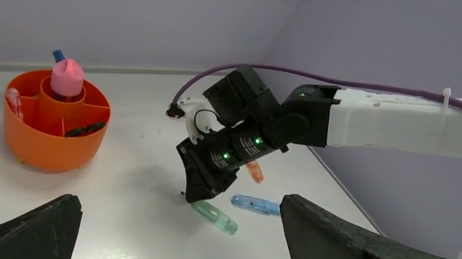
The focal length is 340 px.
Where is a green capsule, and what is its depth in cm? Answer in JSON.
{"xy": [222, 220], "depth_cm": 60.1}
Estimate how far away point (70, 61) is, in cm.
45.9
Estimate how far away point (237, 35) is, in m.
0.900
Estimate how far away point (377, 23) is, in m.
0.777
